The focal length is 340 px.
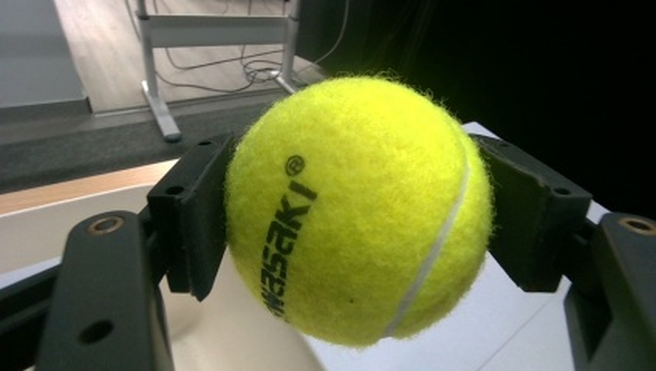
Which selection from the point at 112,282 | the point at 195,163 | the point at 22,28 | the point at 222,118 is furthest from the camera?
the point at 222,118

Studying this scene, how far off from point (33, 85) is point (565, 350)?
1.831 meters

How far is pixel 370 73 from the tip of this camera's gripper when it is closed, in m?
1.888

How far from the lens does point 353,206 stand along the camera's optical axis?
0.228 feet

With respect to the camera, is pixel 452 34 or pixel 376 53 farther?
pixel 376 53

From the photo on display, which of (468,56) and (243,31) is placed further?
(243,31)

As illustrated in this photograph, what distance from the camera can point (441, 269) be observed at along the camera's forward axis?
0.238ft

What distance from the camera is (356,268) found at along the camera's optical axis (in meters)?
0.071

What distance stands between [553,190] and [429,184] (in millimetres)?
32

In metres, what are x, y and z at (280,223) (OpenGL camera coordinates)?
(-0.011, -0.009, -0.076)

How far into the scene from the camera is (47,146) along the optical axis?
52.20 inches

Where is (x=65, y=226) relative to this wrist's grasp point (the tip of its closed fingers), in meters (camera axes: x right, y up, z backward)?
(-0.152, -0.028, -0.079)

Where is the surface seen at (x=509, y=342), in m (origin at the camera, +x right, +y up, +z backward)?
(0.179, -0.154, -0.328)

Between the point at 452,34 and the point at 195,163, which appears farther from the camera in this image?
the point at 452,34

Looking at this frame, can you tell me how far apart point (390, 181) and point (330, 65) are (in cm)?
215.2

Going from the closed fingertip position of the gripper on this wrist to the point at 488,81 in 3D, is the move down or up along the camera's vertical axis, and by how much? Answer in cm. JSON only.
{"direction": "up", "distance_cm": 42.1}

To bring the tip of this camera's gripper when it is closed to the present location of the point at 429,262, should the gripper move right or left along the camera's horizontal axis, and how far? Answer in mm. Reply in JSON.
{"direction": "right", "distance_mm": 17}

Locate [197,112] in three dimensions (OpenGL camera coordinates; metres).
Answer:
(-0.671, 0.379, -1.725)

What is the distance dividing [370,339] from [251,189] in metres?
0.046

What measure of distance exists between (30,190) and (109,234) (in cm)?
41.2

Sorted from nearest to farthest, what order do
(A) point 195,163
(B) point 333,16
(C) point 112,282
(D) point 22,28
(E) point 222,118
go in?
(C) point 112,282 → (A) point 195,163 → (D) point 22,28 → (E) point 222,118 → (B) point 333,16

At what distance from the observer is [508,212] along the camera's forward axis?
9.1cm

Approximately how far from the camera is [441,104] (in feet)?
5.152

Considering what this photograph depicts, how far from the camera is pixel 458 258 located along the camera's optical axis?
7.4cm

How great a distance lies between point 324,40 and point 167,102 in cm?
96.9

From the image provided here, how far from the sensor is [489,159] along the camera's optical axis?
0.097 metres

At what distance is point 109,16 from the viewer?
8.020ft
